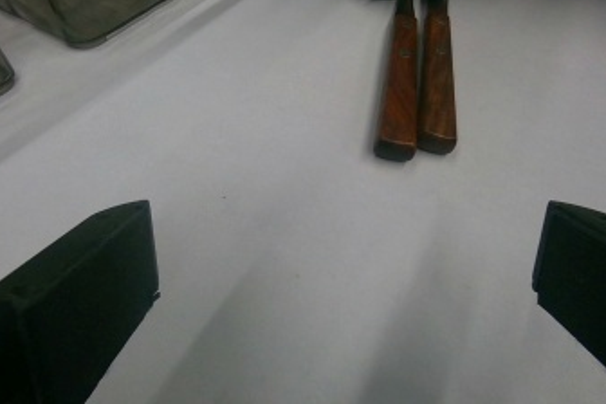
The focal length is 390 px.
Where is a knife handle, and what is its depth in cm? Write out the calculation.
Location: (437, 114)
Edge pixels: (422, 82), (453, 82)
Size in pixels = 453 - 422 = 31 px
Physical size ≈ 1.4 cm
Depth = focal length * physical size / size in pixels = 390 * 1.4 / 31 = 17.6 cm
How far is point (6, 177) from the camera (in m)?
0.142
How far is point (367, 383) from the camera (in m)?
0.114
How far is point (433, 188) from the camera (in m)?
0.160
